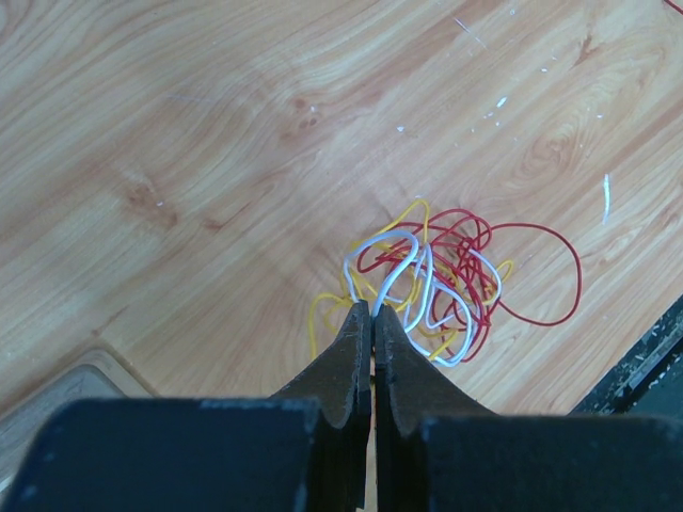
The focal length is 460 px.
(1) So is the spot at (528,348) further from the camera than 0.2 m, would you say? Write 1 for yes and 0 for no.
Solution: 1
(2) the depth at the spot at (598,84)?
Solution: Around 29.6 cm.
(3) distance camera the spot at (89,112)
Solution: The camera is 22.3 cm from the spot at (89,112).
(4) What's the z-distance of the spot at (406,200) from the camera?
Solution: Looks like 27.0 cm.
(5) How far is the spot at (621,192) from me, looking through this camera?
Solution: It's roughly 31.2 cm from the lens.
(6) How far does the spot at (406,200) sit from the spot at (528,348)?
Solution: About 13.7 cm, straight-line.
